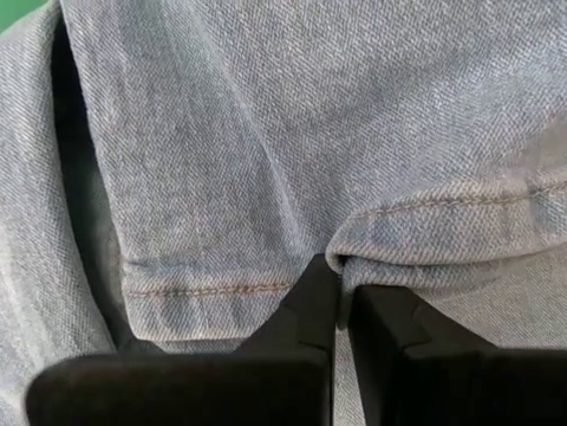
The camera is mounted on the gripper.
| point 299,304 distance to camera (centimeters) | 7.4 |
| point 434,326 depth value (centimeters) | 6.4 |
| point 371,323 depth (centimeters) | 7.2 |
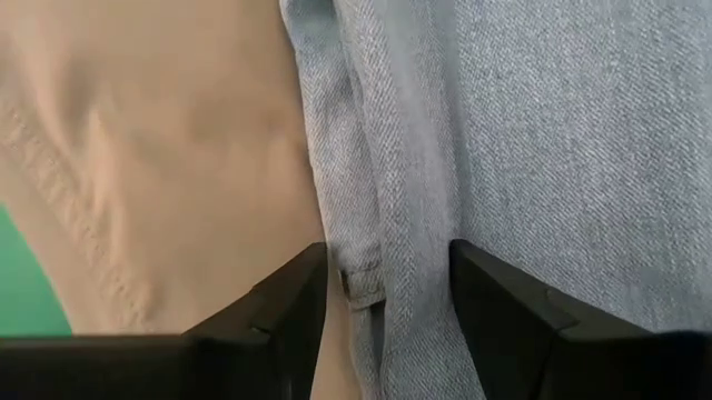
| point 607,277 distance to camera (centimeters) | 10.7 |
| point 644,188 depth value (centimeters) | 10.5 |
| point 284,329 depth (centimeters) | 6.3 |
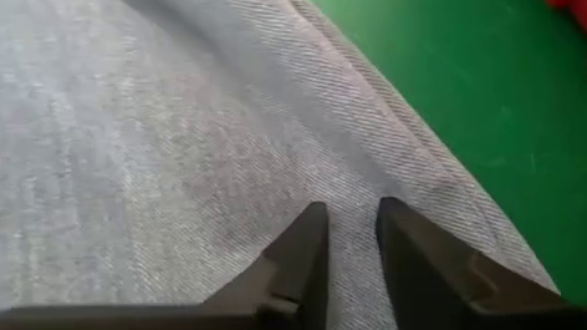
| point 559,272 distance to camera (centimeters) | 9.8 |
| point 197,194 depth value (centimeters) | 11.5 |
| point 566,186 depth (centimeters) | 10.6 |
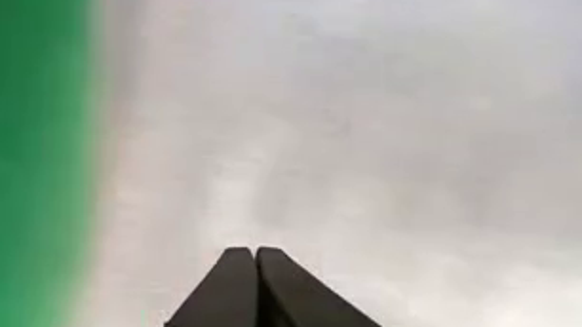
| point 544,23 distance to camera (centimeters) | 20.4 |
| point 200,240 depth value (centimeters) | 19.1 |
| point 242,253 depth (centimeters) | 10.6 |
